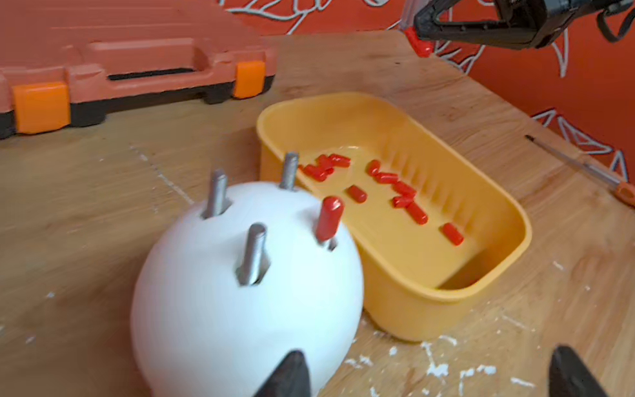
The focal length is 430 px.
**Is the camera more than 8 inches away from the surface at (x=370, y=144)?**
yep

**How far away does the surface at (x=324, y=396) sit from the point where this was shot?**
11.7 inches or so.

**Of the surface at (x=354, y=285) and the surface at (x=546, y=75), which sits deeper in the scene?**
The surface at (x=546, y=75), it's more distant.

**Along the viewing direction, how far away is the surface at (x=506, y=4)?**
It's about 10.1 inches away.

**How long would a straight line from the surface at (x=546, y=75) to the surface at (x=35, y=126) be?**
28.8 inches

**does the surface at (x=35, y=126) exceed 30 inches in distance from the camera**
nope

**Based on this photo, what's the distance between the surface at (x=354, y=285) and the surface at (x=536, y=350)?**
I'd say 7.8 inches.

